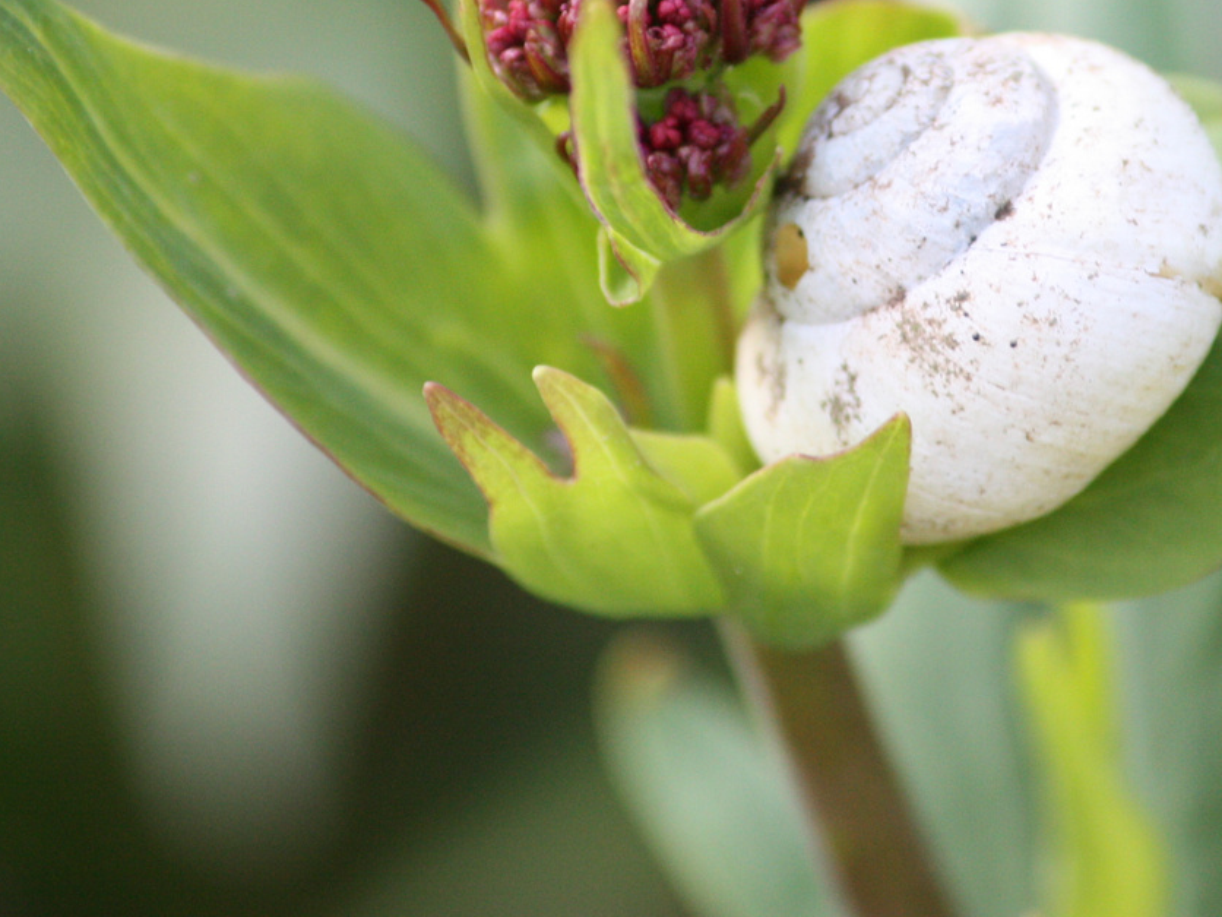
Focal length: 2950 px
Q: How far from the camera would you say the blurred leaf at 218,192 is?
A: About 8.7 centimetres from the camera.
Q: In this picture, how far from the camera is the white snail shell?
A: It's 7.8 centimetres away.
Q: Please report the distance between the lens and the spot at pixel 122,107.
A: Roughly 8.4 centimetres.
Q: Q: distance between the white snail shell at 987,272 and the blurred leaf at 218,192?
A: Straight line: 2.4 centimetres.
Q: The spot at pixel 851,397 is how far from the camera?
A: It's 7.9 centimetres away.
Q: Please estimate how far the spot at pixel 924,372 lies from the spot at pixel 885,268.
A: Looks like 0.3 centimetres.
